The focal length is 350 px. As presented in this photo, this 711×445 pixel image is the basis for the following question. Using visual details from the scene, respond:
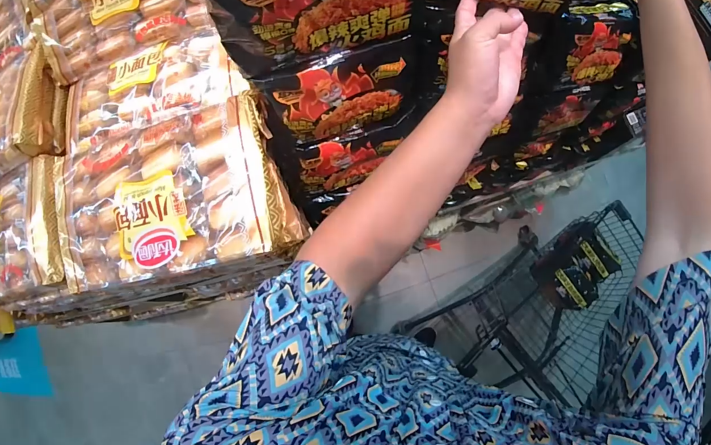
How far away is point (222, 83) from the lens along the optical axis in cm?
46.2

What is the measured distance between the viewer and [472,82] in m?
0.266

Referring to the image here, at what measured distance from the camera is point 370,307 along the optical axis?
1.462 metres

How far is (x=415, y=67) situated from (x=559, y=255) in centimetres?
87.3

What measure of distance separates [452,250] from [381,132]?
1.235 meters

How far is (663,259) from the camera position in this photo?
0.664 feet

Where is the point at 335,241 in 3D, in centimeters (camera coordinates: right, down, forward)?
(-2.0, 1.8, 34.2)

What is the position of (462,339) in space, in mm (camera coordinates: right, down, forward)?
(485, 562, 1531)

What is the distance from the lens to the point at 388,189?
320 mm

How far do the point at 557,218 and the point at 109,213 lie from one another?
6.305 feet

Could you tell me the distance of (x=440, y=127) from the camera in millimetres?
294

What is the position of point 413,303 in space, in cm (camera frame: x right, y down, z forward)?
(24.2, 35.6, 147.8)

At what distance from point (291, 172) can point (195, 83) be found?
7.75 inches

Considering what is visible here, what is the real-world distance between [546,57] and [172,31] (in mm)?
563

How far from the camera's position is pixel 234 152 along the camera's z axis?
37.6 centimetres

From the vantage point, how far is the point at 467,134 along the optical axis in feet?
0.971

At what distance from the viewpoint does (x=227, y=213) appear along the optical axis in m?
0.376
